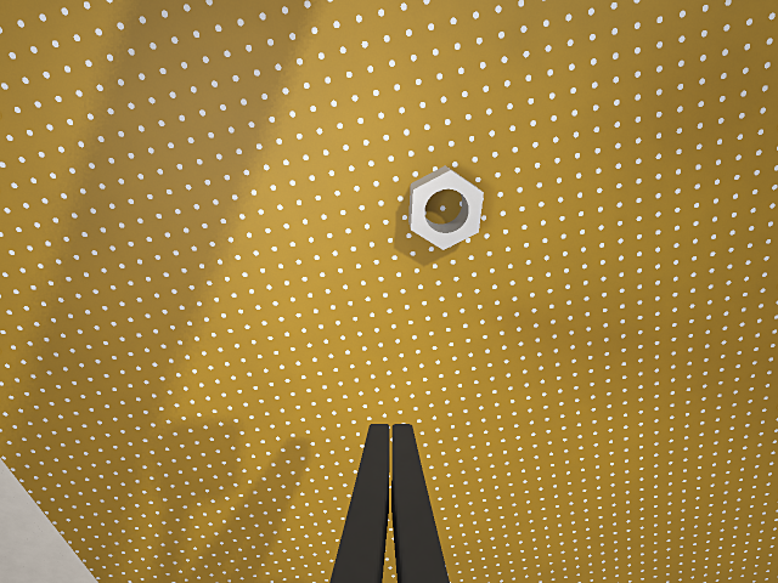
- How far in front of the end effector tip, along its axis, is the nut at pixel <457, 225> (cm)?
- The nut at pixel <457, 225>: 10.5 cm.
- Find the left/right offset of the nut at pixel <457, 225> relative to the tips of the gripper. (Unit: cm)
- Approximately 3.2 cm to the right.
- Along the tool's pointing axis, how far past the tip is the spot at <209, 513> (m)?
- Something like 0.117 m.
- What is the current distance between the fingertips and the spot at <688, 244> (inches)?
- About 7.9 in.
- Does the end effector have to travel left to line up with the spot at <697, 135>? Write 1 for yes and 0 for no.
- 0
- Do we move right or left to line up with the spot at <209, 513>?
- It's left for the spot at <209, 513>.
